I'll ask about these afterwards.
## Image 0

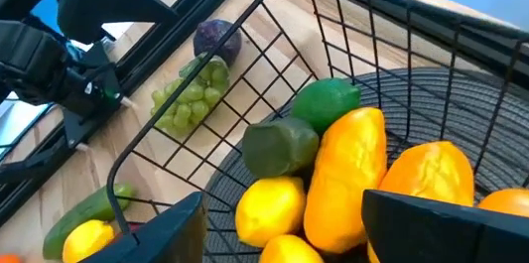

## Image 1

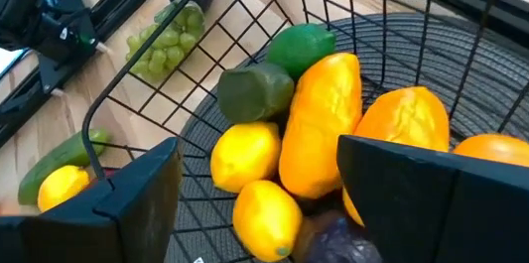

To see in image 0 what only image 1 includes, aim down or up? down
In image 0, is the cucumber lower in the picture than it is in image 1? yes
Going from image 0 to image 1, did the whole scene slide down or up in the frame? up
